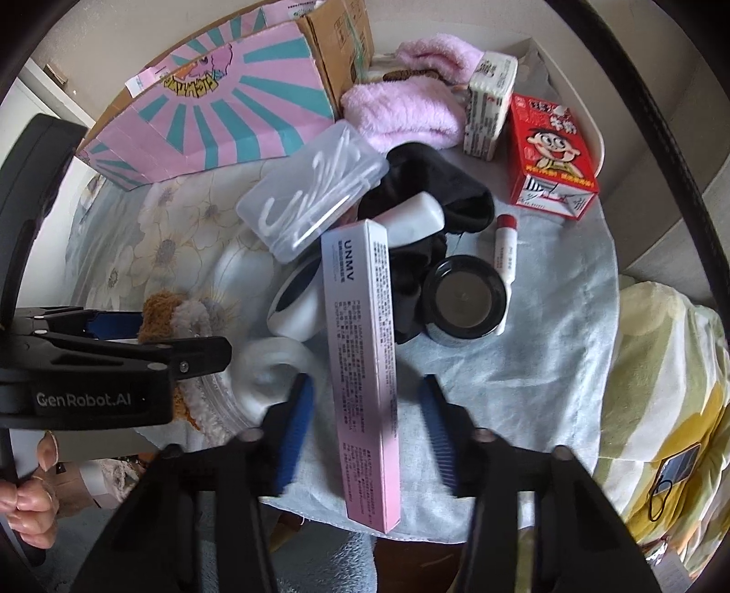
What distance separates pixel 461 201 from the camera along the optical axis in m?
0.105

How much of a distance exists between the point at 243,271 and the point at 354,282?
95mm

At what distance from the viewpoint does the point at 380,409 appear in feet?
0.305

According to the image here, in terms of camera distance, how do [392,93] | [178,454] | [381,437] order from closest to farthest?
[178,454] < [381,437] < [392,93]

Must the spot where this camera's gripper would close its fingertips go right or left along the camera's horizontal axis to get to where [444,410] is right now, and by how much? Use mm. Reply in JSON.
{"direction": "right", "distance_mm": 26}

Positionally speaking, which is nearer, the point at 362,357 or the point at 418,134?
the point at 362,357

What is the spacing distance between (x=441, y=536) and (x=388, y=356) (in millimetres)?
109

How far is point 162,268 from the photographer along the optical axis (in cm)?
17.9

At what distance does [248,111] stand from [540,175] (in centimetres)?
17.5

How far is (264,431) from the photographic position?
0.256ft

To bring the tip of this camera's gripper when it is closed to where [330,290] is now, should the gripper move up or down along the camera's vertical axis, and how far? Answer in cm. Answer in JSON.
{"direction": "up", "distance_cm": 4.3}

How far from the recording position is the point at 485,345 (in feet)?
0.406

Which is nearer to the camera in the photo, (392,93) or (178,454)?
(178,454)

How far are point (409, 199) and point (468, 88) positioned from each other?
0.273 ft

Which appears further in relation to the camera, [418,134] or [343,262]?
[418,134]

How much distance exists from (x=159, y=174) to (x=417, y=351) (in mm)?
280

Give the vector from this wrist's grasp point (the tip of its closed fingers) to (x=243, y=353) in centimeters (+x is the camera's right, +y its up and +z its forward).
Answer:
(-6.2, 1.4, 0.2)

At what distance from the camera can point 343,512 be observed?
120mm

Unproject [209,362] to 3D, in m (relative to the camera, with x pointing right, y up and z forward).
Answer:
(-0.069, -0.024, 0.111)

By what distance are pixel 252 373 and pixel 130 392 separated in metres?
0.067

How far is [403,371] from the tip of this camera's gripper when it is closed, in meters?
0.018

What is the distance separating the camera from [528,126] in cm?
11.7

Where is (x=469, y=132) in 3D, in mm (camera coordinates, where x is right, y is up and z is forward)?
(63, 105, 136)

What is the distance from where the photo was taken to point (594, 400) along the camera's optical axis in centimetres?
10.4

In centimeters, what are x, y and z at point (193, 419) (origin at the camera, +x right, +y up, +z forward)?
(-8.9, -5.8, 11.9)

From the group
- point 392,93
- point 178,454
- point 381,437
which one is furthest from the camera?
point 392,93

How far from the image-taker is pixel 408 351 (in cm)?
13.0
